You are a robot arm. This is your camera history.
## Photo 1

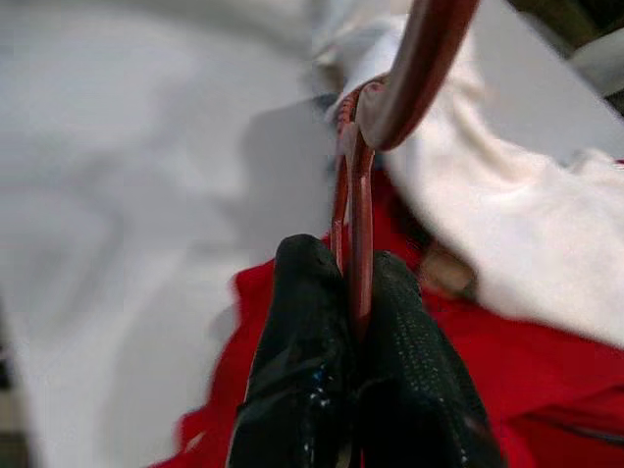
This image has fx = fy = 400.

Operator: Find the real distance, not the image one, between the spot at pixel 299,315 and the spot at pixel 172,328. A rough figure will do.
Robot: 16 cm
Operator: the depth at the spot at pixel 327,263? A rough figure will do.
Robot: 8 cm
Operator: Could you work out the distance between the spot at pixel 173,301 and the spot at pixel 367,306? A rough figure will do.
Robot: 17 cm
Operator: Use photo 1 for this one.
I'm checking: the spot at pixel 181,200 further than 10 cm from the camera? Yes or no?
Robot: Yes
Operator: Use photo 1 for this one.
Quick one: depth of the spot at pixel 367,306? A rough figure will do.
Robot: 7 cm
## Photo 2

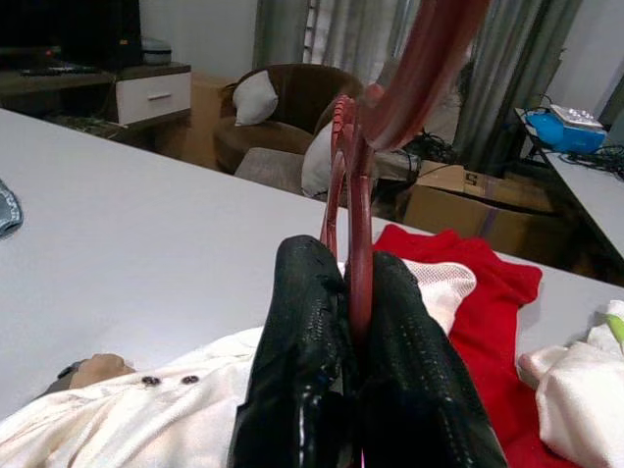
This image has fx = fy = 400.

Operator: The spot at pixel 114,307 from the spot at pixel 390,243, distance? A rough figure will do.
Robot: 35 cm
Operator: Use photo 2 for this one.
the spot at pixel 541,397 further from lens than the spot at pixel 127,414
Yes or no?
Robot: Yes
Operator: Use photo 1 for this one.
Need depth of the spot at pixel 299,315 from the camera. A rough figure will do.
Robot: 6 cm
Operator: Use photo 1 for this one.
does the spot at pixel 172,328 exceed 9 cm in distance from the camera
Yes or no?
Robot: Yes
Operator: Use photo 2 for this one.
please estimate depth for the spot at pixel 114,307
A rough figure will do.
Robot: 39 cm
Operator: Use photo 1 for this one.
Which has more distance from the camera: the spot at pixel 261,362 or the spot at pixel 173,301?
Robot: The spot at pixel 173,301
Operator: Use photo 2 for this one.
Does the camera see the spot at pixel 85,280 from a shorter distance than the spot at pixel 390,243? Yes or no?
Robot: Yes
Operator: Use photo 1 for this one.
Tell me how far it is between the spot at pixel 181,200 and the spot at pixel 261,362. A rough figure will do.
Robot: 20 cm
